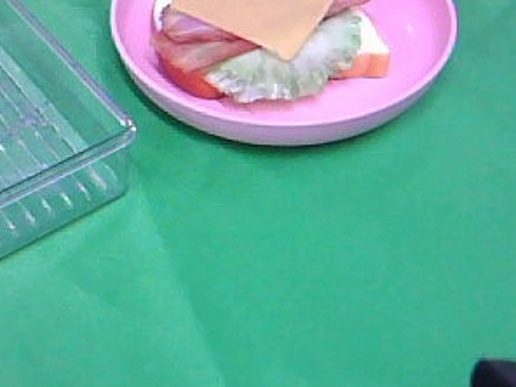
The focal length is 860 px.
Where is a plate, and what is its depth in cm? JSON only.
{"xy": [410, 9], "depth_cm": 55.2}
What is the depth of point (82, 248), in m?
0.447
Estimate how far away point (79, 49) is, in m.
0.551
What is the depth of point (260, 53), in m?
0.506
